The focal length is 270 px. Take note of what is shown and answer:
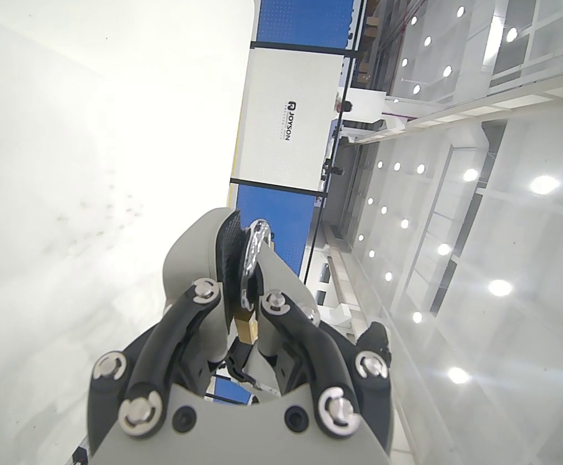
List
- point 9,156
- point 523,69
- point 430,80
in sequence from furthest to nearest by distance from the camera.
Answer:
point 430,80 → point 523,69 → point 9,156

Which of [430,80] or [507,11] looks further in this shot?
[430,80]

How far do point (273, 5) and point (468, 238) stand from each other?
8432mm

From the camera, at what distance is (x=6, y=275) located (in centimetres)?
13.2

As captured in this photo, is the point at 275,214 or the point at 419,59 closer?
the point at 275,214

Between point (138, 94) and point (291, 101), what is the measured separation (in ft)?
9.274

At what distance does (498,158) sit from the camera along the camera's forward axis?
26.067 ft

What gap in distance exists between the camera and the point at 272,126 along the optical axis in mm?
2860

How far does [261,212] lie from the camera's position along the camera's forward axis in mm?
3201

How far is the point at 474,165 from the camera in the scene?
8680 millimetres

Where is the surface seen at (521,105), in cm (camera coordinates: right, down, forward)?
(613.1, -323.1, 700.2)

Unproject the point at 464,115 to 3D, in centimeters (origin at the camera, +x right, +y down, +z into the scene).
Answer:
(557.8, -356.7, 850.0)

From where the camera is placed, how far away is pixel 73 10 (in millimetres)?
139

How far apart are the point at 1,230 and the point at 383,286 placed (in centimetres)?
1144.2

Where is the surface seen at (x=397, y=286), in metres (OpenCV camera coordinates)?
(4.192, 1.969, 10.030)

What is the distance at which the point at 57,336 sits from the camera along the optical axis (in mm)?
184

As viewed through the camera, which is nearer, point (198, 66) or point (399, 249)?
point (198, 66)

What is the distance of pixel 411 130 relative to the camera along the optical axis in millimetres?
10730

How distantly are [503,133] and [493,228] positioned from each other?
2.790 meters

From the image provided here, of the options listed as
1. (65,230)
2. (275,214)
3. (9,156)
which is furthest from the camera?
(275,214)

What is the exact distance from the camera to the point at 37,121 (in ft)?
0.439

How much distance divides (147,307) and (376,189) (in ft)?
40.754

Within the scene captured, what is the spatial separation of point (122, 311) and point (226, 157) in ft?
1.314
